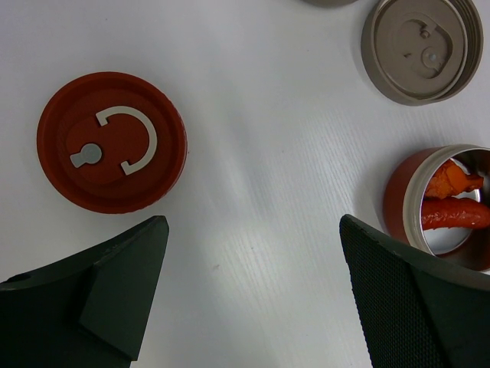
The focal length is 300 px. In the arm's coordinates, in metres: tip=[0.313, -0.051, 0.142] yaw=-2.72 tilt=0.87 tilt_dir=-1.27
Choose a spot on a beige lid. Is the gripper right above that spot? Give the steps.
Beige lid: pixel (423, 45)
Where the gripper would land: (232, 204)
Offset right in the picture: about 0.186 m
Offset up in the picture: about 0.154 m
Picture right, in the arm's axes = (cos(yaw), sin(yaw)) = (cos(-2.72), sin(-2.72)) = (-0.912, -0.409)
Picture up, in the arm's axes = (-sin(yaw), cos(yaw)) = (0.409, -0.912)
Move = offset right * picture right + offset up * picture up = 0.186 * (-0.912, -0.409) + 0.154 * (0.409, -0.912) = (-0.107, -0.217) m
New position = tip + move = (0.313, -0.051) + (-0.107, -0.217) = (0.206, -0.268) m
Distance to move = sqrt((-0.107)^2 + (-0.217)^2) = 0.242 m
Lined up (within 0.02 m)? 0.242 >= 0.02, so no
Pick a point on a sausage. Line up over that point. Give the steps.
Sausage: pixel (448, 212)
Where the gripper would land: (232, 204)
Offset right in the picture: about 0.193 m
Offset up in the picture: about -0.008 m
Picture right, in the arm's axes = (cos(yaw), sin(yaw)) = (cos(-2.72), sin(-2.72)) = (-0.912, -0.409)
Picture up, in the arm's axes = (-sin(yaw), cos(yaw)) = (0.409, -0.912)
Move = offset right * picture right + offset up * picture up = 0.193 * (-0.912, -0.409) + (-0.008) * (0.409, -0.912) = (-0.179, -0.072) m
New position = tip + move = (0.313, -0.051) + (-0.179, -0.072) = (0.134, -0.123) m
Distance to move = sqrt((-0.179)^2 + (-0.072)^2) = 0.193 m
Lined up already (within 0.02 m)? 0.193 >= 0.02, so no
